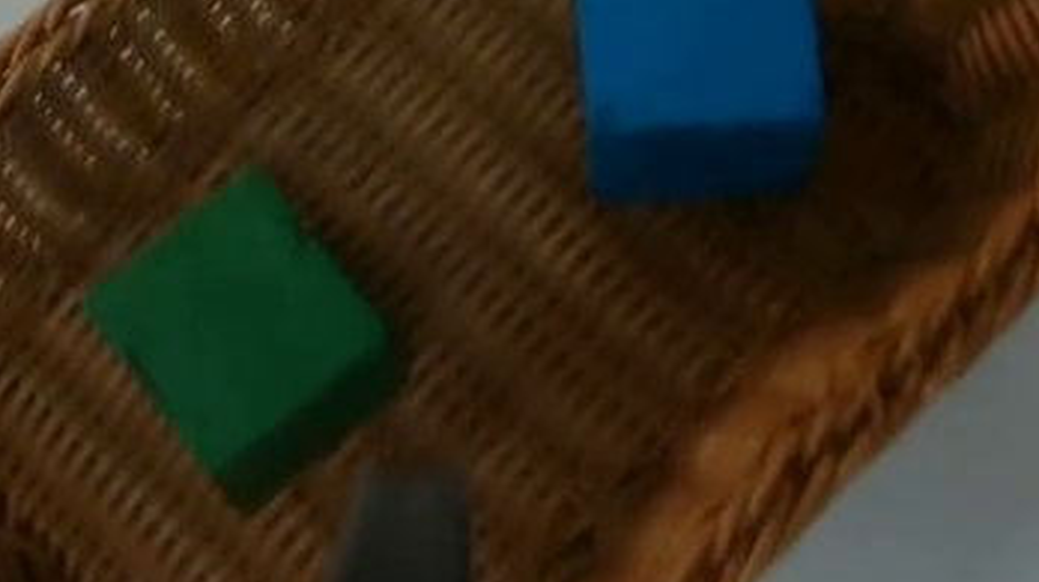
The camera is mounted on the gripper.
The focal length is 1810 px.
**is the green cube seen at (258,350) thinner than 2 cm across
Return a boolean.**
false

**So how far away from us is the basket seen at (652,386) in this picture? (Unit: centimeters) Tell me briefly.**
42.0 cm, roughly.

**What's the camera depth reading for the blue cube seen at (697,28)? (Unit: centimeters) Answer in a sentence.**
The blue cube seen at (697,28) sits about 39.5 cm away.

